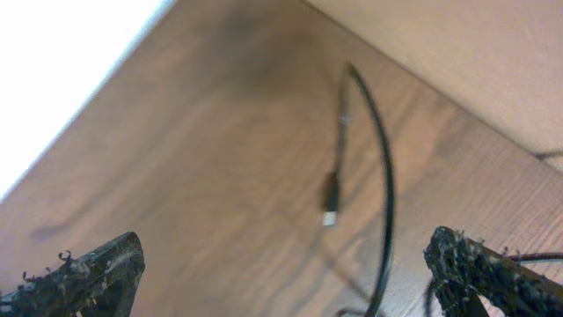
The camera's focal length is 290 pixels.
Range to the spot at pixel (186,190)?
300 millimeters
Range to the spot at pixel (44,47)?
269 millimeters
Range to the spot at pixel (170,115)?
316 millimeters
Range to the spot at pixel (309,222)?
277 millimeters
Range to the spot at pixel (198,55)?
322 millimeters
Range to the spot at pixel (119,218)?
307 millimeters
